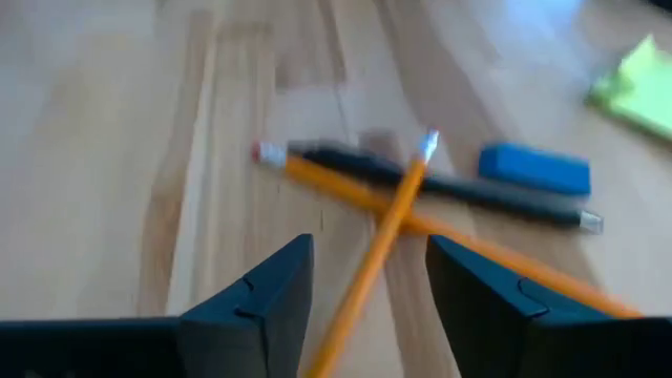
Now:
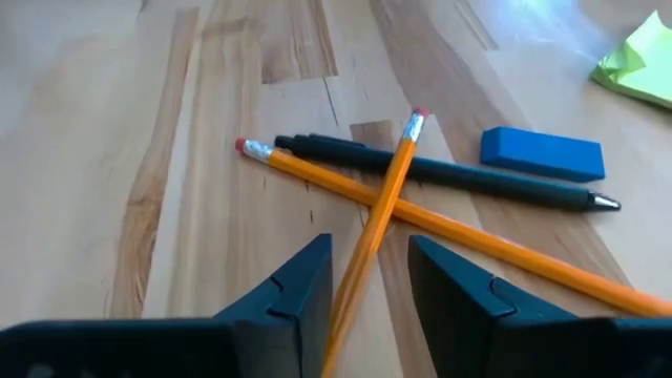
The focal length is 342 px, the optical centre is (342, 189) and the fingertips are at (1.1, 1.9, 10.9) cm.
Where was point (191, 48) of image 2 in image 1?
[207, 51]
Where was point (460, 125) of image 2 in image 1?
[461, 138]
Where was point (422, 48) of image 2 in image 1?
[428, 59]
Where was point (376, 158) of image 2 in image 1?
[386, 169]
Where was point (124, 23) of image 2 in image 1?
[140, 23]
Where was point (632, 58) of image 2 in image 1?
[624, 79]
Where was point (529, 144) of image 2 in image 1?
[525, 160]
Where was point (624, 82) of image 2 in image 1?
[615, 104]
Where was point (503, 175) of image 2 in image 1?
[500, 189]
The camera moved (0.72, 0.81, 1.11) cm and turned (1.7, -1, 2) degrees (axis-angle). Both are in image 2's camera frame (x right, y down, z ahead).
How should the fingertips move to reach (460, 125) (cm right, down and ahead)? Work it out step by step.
In image 1: (461, 138)
Lens distortion: small
Corrected for the turn = (461, 138) rotated by (-1.7, 1, -2) degrees = (466, 144)
Parallax in y = 144 - 125 = 19 px
Pixels from centre = 144 - 189 = -45 px
Depth = (focal length * move down - pixels from centre * move ahead) / parallax = (342 * 0.81 - (-45) * 1.11) / 19 = (277.02 - (-49.95)) / 19 = 326.97 / 19 = 17.2 cm
Right of the camera = (x - centre x) * depth / focal length = (460 - 342) * 17.2 / 342 = 5.9 cm
Down from the camera = (y - centre y) * depth / focal length = (125 - 189) * 17.2 / 342 = -3.2 cm
From the fingertips = (right, down, depth) - fingertips = (5.9, -3.2, 17.2) - (1.1, 1.9, 10.9) = (4.8, -5.1, 6.3) cm
Between the fingers? no
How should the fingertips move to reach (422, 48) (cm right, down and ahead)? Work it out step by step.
In image 1: (428, 59)
Lens distortion: small
Corrected for the turn = (428, 59) rotated by (-1.7, 1, -2) degrees = (429, 67)
Parallax in y = 67 - 48 = 19 px
Pixels from centre = 67 - 189 = -122 px
Depth = (focal length * move down - pixels from centre * move ahead) / parallax = (342 * 0.81 - (-122) * 1.11) / 19 = (277.02 - (-135.42)) / 19 = 412.44 / 19 = 21.7 cm
Right of the camera = (x - centre x) * depth / focal length = (422 - 342) * 21.7 / 342 = 5.1 cm
Down from the camera = (y - centre y) * depth / focal length = (48 - 189) * 21.7 / 342 = -8.9 cm
From the fingertips = (right, down, depth) - fingertips = (5.1, -8.9, 21.7) - (1.1, 1.9, 10.9) = (4.0, -10.8, 10.8) cm
Between the fingers? no
